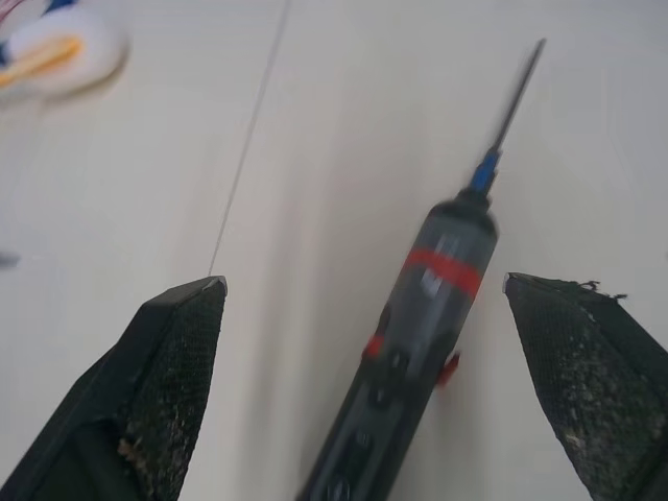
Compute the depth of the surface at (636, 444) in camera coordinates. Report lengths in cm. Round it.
6 cm.

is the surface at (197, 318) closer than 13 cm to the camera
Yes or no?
Yes.

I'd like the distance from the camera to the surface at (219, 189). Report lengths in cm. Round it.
It's about 27 cm away.

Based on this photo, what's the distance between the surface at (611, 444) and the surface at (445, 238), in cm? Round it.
About 12 cm, straight-line.

